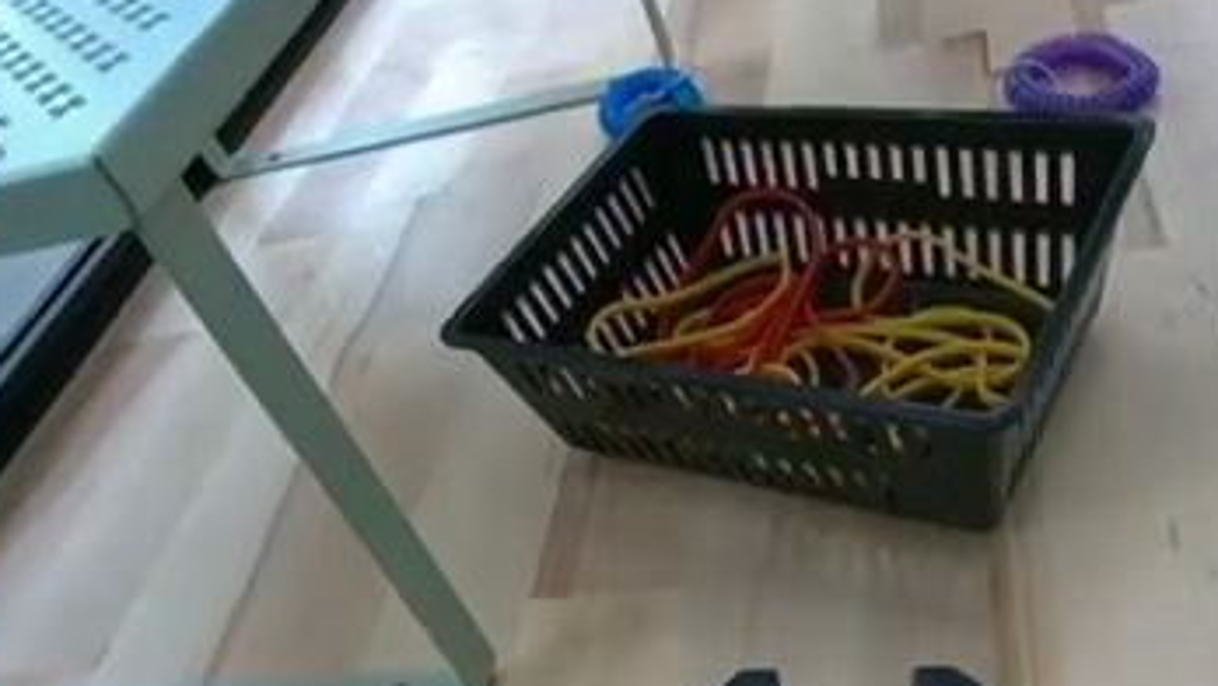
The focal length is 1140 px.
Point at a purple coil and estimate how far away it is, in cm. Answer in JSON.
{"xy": [1090, 50], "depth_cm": 39.9}
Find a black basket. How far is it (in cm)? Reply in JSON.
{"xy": [1009, 183], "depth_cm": 30.0}
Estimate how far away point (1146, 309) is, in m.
0.311
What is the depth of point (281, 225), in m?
0.486
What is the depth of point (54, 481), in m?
0.395
